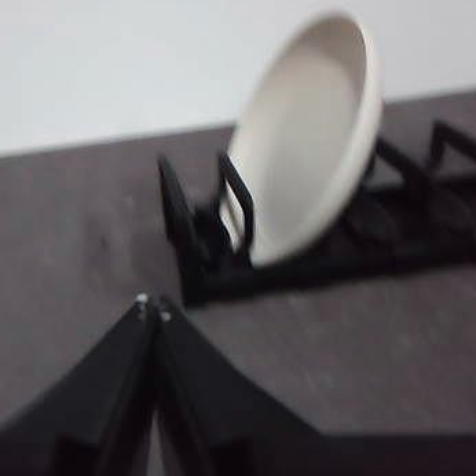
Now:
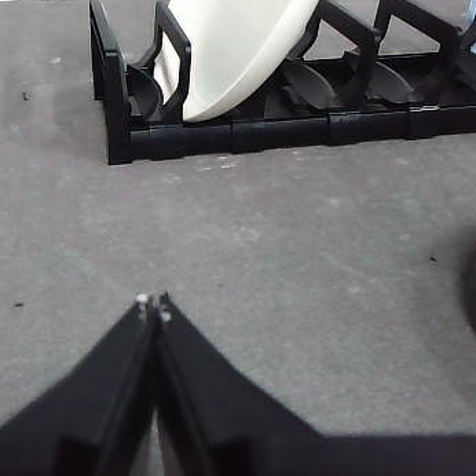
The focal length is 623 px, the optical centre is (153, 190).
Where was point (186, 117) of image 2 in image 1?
[254, 262]
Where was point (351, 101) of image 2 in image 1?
[414, 232]
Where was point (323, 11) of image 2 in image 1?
[379, 149]
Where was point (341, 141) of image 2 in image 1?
[408, 270]
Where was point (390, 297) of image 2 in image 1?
hidden
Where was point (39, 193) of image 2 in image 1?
hidden
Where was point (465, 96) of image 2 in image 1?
out of view
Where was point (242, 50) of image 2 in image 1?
[301, 194]
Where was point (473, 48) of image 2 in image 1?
out of view
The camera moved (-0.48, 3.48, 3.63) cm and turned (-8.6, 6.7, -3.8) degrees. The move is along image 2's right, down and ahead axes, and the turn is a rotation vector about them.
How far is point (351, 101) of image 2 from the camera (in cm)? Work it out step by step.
Match in image 1: (414, 232)
Lens distortion: small
With the camera's turn undone = (414, 232) rotated by (8.6, -6.7, 3.8) degrees = (332, 153)
Shift in y = 153 - 101 = 52 px
Pixels from centre = 153 - 190 = -37 px
Depth = (focal length * move down - pixels from centre * move ahead) / shift = (623 * 3.48 - (-37) * 3.63) / 52 = (2168.04 - (-134.31)) / 52 = 2302.35 / 52 = 44.3 cm
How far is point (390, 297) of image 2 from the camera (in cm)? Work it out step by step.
Match in image 1: hidden, so can't triangulate
Depth ≈ 31.1 cm
